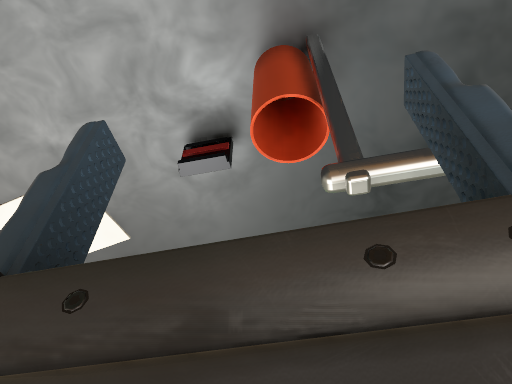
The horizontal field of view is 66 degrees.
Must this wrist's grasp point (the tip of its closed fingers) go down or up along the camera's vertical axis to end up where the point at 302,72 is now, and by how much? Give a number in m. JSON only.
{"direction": "up", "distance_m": 0.078}

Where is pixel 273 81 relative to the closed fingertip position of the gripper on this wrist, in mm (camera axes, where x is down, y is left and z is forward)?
(-66, -16, 193)

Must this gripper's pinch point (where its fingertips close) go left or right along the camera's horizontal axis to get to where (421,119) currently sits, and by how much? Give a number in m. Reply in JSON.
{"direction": "right", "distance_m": 0.054}

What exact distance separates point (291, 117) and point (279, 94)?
0.10 metres

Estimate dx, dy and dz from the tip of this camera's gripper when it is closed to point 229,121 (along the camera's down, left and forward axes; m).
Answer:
(-0.053, 0.030, 0.318)

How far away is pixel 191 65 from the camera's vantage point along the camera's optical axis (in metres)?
0.42

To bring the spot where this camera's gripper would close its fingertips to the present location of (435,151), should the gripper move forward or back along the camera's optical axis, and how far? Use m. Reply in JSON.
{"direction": "back", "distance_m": 0.029}

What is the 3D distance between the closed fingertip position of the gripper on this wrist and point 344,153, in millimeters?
105

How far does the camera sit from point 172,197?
544 millimetres

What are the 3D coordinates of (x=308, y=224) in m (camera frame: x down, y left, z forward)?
(0.047, -0.077, 0.577)

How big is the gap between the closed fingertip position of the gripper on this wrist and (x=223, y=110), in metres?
0.32

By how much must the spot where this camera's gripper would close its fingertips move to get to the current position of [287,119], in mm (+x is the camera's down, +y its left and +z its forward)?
(-45, -34, 262)

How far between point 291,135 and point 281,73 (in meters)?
0.06

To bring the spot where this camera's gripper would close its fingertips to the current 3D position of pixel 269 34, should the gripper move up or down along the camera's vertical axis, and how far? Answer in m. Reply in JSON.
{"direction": "up", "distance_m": 0.130}

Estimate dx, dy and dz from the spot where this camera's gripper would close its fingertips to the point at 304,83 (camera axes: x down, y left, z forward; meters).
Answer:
(-0.063, -0.043, 0.189)

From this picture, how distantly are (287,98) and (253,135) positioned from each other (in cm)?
11.9

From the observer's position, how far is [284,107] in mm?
430

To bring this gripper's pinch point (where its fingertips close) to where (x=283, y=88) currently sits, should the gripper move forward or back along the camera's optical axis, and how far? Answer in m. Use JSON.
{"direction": "forward", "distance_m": 0.176}

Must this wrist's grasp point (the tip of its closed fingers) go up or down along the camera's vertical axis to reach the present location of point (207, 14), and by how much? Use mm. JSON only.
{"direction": "up", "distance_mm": 145}

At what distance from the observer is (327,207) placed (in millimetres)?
556
